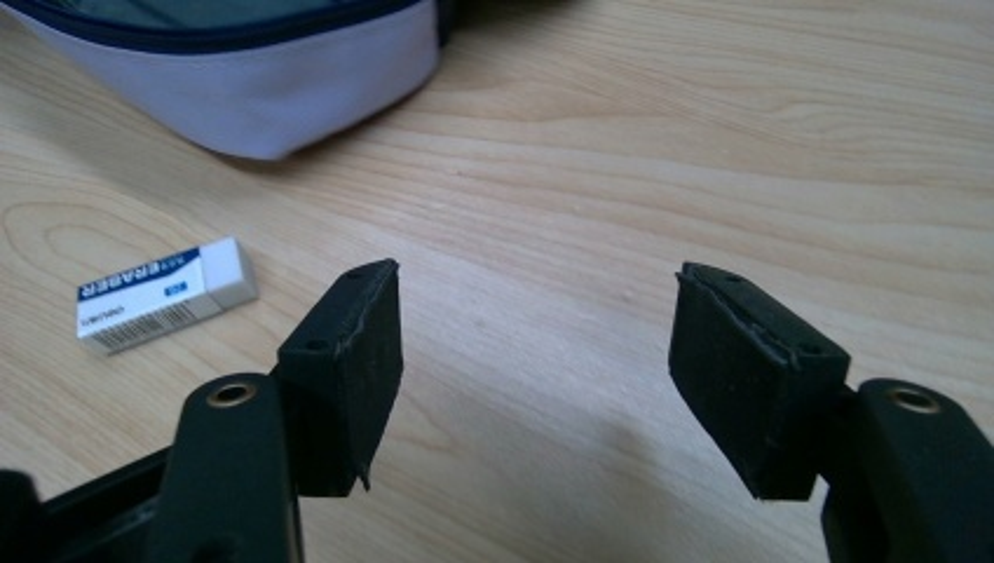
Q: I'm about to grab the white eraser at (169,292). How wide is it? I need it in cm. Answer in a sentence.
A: The white eraser at (169,292) is approximately 2.0 cm in width.
